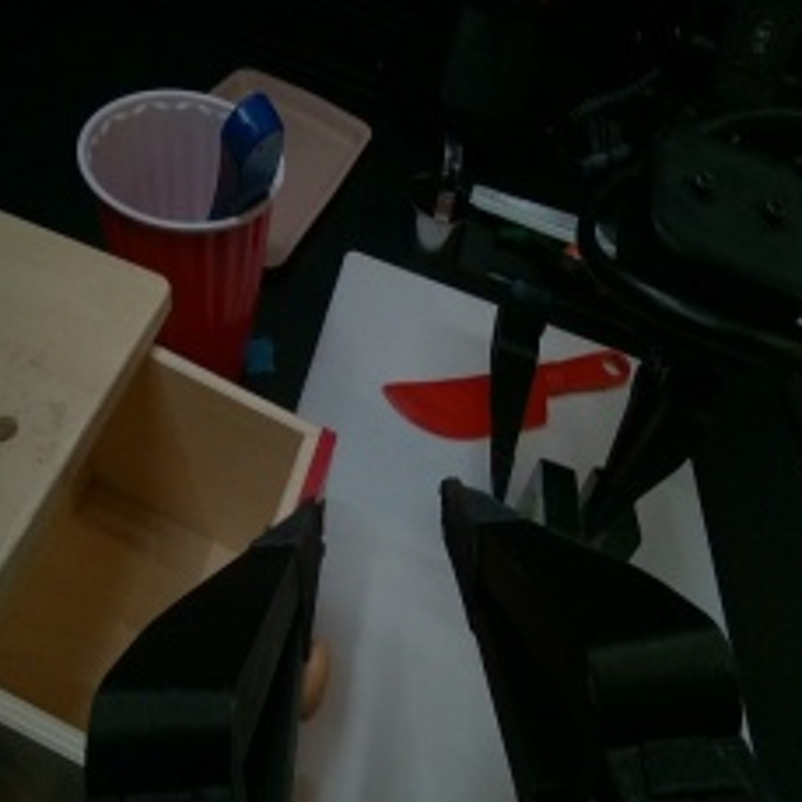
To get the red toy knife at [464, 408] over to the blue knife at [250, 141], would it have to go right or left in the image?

left

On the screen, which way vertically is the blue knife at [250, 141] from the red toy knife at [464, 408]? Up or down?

up

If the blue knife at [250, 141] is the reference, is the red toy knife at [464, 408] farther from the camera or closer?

farther

